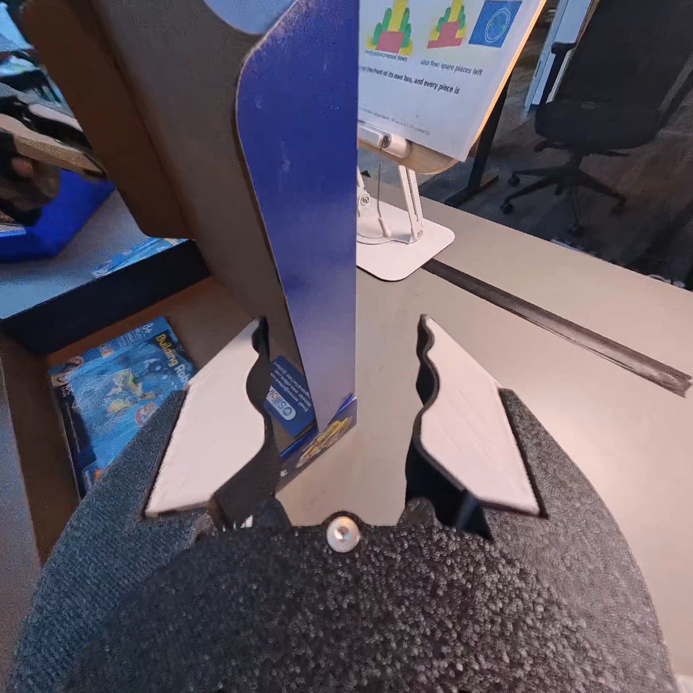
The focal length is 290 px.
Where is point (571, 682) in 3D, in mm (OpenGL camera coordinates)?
(29, -43, -37)

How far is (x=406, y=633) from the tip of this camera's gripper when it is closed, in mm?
125

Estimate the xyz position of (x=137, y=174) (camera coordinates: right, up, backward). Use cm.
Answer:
(-20.9, 17.2, -29.0)

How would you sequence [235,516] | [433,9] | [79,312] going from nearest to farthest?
[235,516] → [433,9] → [79,312]

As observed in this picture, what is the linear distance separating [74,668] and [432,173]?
342mm

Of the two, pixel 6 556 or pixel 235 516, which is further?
pixel 6 556

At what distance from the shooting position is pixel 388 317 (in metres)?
0.366

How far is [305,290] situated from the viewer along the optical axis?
0.397 ft

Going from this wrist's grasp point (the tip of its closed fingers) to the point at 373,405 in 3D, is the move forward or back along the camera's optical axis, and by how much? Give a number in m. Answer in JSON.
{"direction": "forward", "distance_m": 0.140}

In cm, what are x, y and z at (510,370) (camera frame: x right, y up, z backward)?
(17.5, -2.5, -30.9)

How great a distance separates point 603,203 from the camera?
1768 mm

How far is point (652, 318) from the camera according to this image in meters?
0.342

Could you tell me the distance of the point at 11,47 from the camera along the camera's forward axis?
175.7cm

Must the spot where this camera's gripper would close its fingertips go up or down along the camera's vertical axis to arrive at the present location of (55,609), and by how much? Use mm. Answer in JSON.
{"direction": "down", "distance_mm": 56}

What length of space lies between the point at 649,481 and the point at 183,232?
1.739 feet

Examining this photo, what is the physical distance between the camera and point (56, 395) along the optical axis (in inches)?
12.09

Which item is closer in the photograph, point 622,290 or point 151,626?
point 151,626

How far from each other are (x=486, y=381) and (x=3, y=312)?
2.039 ft

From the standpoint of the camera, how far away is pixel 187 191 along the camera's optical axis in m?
0.251

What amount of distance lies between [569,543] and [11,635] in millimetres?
349

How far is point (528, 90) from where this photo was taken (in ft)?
10.141

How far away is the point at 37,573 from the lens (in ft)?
0.726

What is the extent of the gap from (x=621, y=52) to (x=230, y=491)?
7.616 feet

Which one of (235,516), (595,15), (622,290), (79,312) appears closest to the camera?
(235,516)

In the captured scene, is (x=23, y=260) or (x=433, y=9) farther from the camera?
(x=23, y=260)

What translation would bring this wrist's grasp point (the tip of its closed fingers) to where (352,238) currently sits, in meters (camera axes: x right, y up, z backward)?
(0.003, 0.032, 0.027)

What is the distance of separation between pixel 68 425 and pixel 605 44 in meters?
2.375
